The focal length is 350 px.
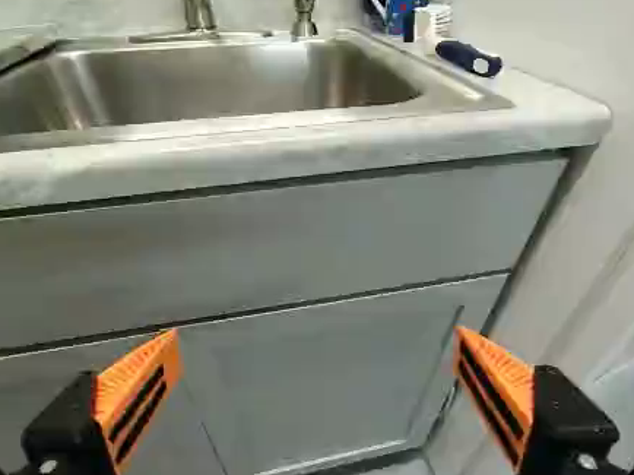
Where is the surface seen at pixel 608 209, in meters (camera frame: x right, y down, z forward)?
(0.301, -0.028, 0.363)

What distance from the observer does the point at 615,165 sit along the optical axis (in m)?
0.353

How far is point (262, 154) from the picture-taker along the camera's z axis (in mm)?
300

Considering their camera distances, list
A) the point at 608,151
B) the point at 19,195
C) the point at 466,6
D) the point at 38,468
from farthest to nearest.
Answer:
the point at 466,6
the point at 608,151
the point at 19,195
the point at 38,468

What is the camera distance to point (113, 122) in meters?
0.670

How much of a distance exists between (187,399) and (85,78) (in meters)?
0.576

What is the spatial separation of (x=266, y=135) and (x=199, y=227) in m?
0.102

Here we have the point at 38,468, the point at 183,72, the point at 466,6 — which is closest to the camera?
the point at 38,468

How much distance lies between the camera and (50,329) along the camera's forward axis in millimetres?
344

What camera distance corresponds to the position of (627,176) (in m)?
0.343

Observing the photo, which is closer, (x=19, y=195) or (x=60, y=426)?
(x=60, y=426)

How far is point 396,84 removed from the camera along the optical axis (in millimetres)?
488

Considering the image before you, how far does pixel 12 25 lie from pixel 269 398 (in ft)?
2.720

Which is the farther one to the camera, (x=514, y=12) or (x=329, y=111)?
(x=514, y=12)

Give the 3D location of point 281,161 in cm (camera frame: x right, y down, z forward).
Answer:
(-3.1, -6.4, 30.5)

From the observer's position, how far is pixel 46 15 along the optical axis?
675mm

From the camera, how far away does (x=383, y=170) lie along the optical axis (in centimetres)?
33.5

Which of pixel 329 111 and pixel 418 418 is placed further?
pixel 418 418

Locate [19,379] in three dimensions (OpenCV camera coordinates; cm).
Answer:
(-32.6, 15.6, 36.7)

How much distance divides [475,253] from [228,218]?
0.959 feet

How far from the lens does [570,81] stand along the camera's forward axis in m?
0.397

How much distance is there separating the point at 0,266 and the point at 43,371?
0.140m

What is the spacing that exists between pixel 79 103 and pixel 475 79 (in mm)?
643
